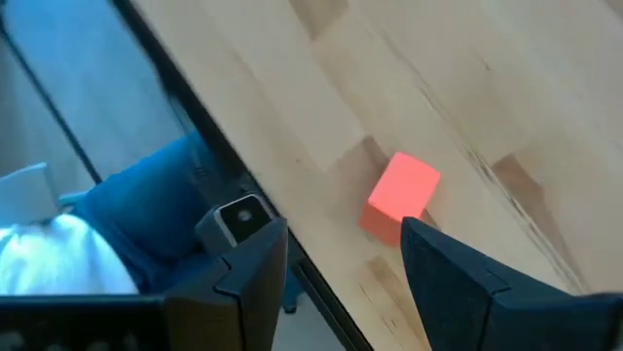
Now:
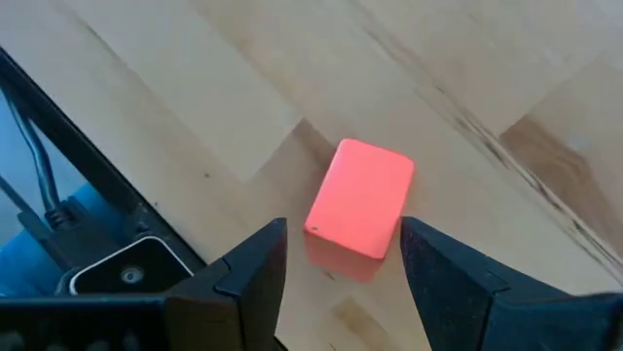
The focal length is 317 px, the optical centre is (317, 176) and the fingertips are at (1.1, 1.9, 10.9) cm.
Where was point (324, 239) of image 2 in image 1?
[380, 211]
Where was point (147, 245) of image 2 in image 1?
[250, 200]
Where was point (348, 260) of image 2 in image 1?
[385, 227]
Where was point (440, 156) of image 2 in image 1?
[453, 172]
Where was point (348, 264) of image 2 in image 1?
[384, 230]
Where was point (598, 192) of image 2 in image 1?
[546, 209]
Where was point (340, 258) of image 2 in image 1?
[380, 225]
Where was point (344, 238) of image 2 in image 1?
[391, 213]
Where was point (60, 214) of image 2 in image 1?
[203, 171]
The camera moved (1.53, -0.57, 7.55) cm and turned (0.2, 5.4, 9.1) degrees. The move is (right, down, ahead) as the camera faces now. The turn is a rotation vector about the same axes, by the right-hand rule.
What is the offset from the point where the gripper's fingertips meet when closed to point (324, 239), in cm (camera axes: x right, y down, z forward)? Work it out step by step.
Match in image 1: (380, 211)
Lens distortion: small
Corrected for the turn = (380, 211) rotated by (-0.2, -5.4, -9.1) degrees = (354, 204)
Parallax in y = 204 - 239 = -35 px
Pixels from centre = 204 - 176 = 28 px
Depth = (focal length * move down - pixels from centre * move ahead) / parallax = (317 * (-0.57) - 28 * 7.55) / (-35) = (-180.69 - 211.4) / (-35) = -392.09 / (-35) = 11.2 cm
Right of the camera = (x - centre x) * depth / focal length = (324 - 317) * 11.2 / 317 = 0.2 cm
Down from the camera = (y - centre y) * depth / focal length = (239 - 176) * 11.2 / 317 = 2.2 cm
Offset = (right, down, depth) - fingertips = (0.2, 2.2, 11.2) - (1.1, 1.9, 10.9) = (-0.9, 0.3, 0.3) cm
Between the fingers? yes
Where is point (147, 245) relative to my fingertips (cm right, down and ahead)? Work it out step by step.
Match in image 1: (250, 200)
Lens distortion: small
Corrected for the turn = (250, 200) rotated by (-0.2, -5.4, -9.1) degrees = (223, 215)
Parallax in x = 223 - 147 = 76 px
Pixels from centre = 223 - 317 = -94 px
Depth = (focal length * move right - pixels from centre * move ahead) / parallax = (317 * 1.53 - (-94) * 7.55) / 76 = (485.01 - (-709.7)) / 76 = 1194.71 / 76 = 15.7 cm
Right of the camera = (x - centre x) * depth / focal length = (147 - 317) * 15.7 / 317 = -8.4 cm
Down from the camera = (y - centre y) * depth / focal length = (245 - 176) * 15.7 / 317 = 3.4 cm
Offset = (right, down, depth) - fingertips = (-8.4, 3.4, 15.7) - (1.1, 1.9, 10.9) = (-9.5, 1.5, 4.8) cm
Between the fingers? no
